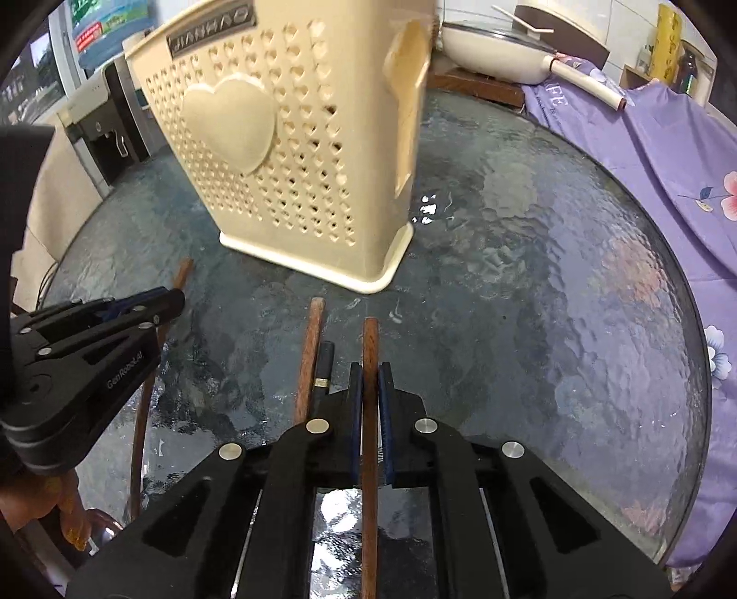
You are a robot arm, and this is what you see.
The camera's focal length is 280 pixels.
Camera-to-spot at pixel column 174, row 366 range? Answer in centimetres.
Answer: 14.1
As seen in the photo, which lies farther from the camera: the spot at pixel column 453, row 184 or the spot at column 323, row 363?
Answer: spot at pixel column 453, row 184
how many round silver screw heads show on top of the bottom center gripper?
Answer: four screw heads
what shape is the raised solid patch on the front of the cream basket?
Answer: a heart
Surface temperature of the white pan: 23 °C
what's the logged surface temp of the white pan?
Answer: The white pan's surface temperature is 23 °C.
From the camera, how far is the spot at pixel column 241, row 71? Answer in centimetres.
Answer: 6.7
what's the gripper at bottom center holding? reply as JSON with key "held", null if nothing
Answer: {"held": "thin brown stick"}
